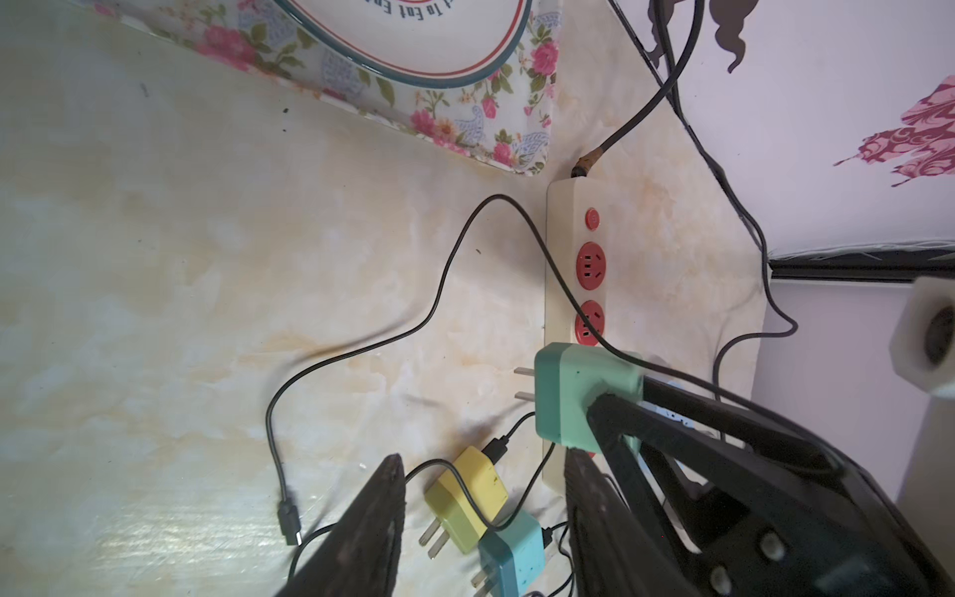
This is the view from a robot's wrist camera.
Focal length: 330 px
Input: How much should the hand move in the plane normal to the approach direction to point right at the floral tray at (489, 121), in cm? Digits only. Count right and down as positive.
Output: (0.6, -8.0)
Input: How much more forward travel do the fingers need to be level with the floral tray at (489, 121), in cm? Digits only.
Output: 20.1
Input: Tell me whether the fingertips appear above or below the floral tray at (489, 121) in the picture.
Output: below
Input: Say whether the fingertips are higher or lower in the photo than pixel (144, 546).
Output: higher
